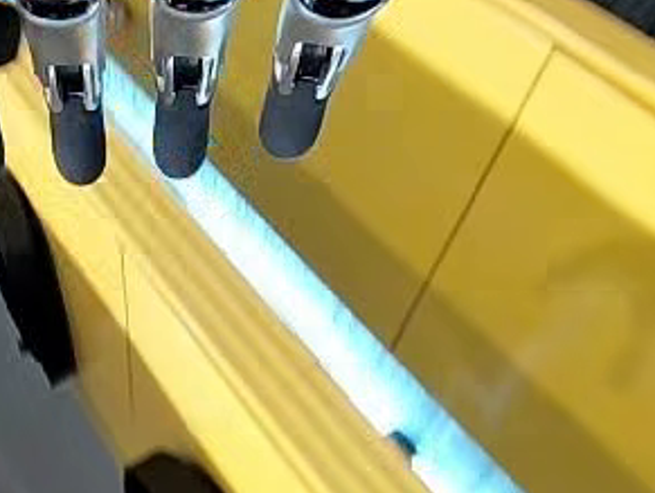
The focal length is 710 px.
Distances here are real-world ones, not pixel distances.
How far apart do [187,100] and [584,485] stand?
2.250ft

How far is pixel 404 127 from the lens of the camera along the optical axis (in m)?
0.76

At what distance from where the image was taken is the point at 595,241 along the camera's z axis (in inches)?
25.33

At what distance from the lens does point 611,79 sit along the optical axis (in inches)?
23.30

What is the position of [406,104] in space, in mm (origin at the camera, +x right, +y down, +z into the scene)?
(72, -138, 748)

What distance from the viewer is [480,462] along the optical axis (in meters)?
0.90

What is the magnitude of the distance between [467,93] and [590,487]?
0.39m

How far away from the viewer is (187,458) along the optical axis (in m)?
0.48

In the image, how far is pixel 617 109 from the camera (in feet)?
1.95

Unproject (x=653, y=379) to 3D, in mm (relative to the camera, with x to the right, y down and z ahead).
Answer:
(253, 109, 648)

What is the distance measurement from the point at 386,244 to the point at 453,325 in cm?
11.6

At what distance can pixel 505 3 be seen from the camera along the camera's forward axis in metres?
0.63

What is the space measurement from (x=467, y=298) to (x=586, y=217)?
168mm

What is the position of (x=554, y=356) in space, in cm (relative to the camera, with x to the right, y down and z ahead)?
(20.1, 10.3, 71.8)

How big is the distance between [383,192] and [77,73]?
0.68 metres

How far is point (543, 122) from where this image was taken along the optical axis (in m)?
0.64

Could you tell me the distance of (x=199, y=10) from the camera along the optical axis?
149 mm
